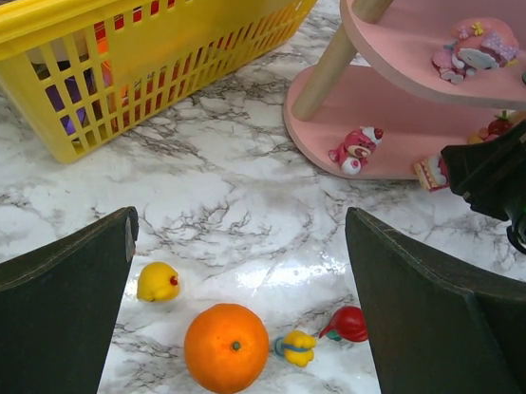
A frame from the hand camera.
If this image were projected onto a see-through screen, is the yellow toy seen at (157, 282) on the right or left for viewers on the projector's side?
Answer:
left
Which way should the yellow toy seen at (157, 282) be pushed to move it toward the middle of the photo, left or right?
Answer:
right
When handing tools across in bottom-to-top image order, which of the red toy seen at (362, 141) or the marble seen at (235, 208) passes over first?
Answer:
the marble
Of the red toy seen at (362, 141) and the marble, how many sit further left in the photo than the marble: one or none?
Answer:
none
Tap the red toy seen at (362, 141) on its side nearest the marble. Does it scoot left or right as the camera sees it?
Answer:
right
